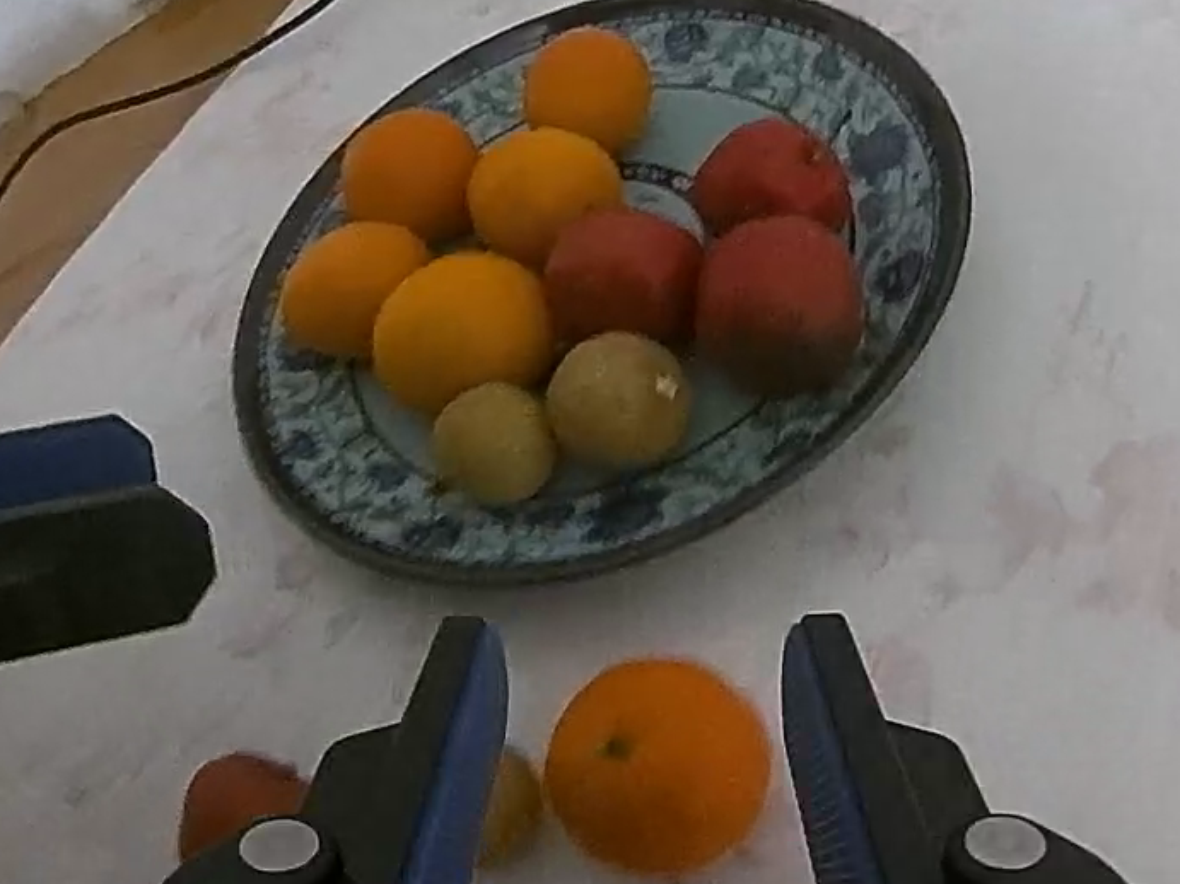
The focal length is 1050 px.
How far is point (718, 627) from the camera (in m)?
0.187
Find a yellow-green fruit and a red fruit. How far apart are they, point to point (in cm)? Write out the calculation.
Yellow-green fruit: pixel (490, 442), depth ≈ 19.7 cm
Red fruit: pixel (776, 304), depth ≈ 18.4 cm
Difference in the image plane ≈ 5.8 cm
Depth difference = 19.7 − 18.4 = 1.3 cm
Distance = √(difference in the image plane² + depth difference²) = √(5.8² + 1.3²) = 5.9 cm
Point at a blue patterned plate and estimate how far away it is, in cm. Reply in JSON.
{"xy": [338, 451], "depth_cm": 22.8}
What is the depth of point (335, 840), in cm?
7.8
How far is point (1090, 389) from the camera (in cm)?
19.0
